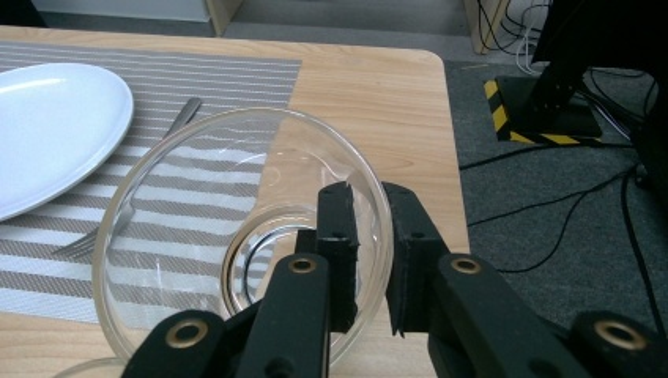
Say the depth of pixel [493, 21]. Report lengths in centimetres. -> 130.0
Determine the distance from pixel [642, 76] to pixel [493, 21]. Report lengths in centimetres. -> 62.3
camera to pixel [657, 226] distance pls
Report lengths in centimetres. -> 93.1
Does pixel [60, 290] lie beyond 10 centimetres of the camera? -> Yes
